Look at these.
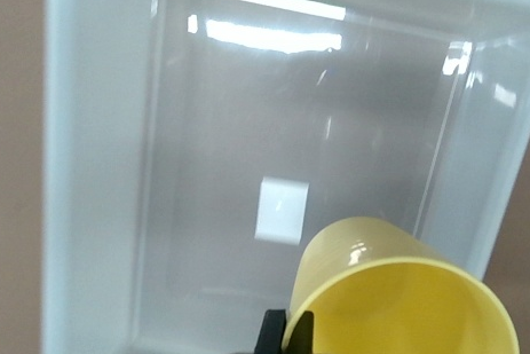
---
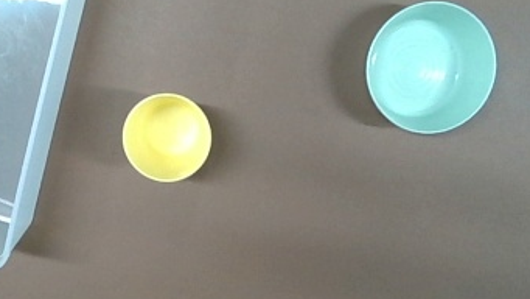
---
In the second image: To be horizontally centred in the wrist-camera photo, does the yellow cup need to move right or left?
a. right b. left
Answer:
a.
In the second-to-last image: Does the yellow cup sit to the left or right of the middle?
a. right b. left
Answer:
a.
